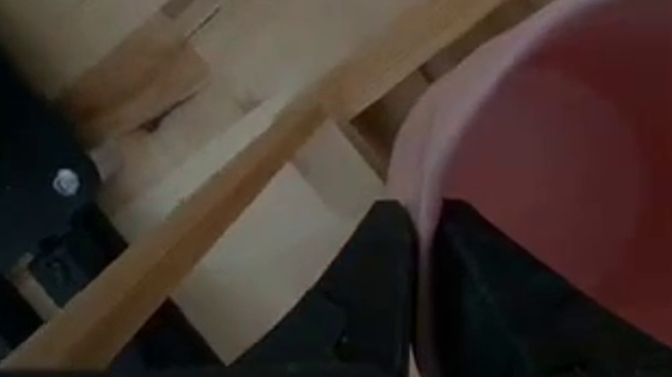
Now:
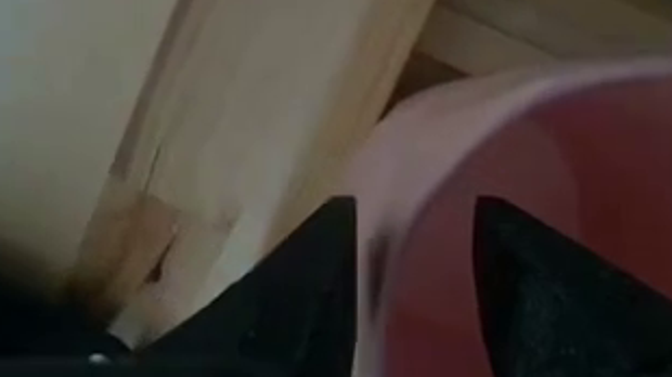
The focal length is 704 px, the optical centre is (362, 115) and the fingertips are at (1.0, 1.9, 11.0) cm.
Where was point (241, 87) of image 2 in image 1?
out of view
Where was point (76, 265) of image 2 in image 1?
[79, 82]
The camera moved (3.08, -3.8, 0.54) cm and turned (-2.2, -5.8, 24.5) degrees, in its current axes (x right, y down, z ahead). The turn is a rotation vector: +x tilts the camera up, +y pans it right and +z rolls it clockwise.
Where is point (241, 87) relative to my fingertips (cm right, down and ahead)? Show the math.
Match in image 1: out of view, so can't triangulate
Estimated depth ≈ 21.6 cm
Right of the camera = (x − centre x) × depth / focal length = (241 − 362) × 21.6 / 704 = -3.7 cm
Down from the camera = (y − centre y) × depth / focal length = (87 − 115) × 21.6 / 704 = -0.9 cm
Offset = (right, down, depth) − fingertips = (-3.7, -0.9, 21.6) − (1.0, 1.9, 11.0) = (-4.7, -2.8, 10.6) cm
Is that point where the fingertips would close? no
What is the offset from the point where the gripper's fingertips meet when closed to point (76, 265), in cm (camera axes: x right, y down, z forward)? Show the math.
Match in image 1: (79, 82)
Lens distortion: small
Corrected for the turn = (79, 82) rotated by (2.2, 5.8, -24.5) degrees = (163, 159)
Shift in y = 159 − 265 = -106 px
Pixels from centre = 159 − 115 = 44 px
Depth = (focal length × move down − pixels from centre × move ahead) / shift = (704 × (-3.8) − 44 × 0.54) / (-106) = (-2675.2 − 23.76) / (-106) = -2698.96 / (-106) = 25.5 cm
Right of the camera = (x − centre x) × depth / focal length = (76 − 362) × 25.5 / 704 = -10.4 cm
Down from the camera = (y − centre y) × depth / focal length = (265 − 115) × 25.5 / 704 = 5.4 cm
Offset = (right, down, depth) − fingertips = (-10.4, 5.4, 25.5) − (1.0, 1.9, 11.0) = (-11.4, 3.5, 14.5) cm
Is that point where the fingertips would close? no
